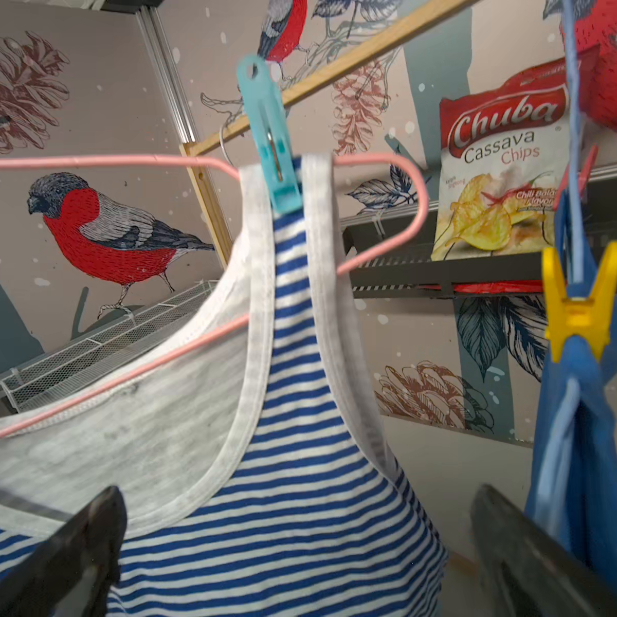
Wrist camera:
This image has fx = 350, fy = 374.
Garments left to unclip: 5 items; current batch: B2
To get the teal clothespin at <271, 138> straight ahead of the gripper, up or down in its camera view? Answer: up
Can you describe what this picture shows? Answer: A striped tank top hangs on a pink hanger with a clothespin on its strap, in front of bird-patterned wallpaper and a shelf holding a bag of Chuba cassava chips.
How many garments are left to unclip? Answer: There are 5 items left to unclip.
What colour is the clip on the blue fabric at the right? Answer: The clip is yellow.
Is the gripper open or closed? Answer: It is open.
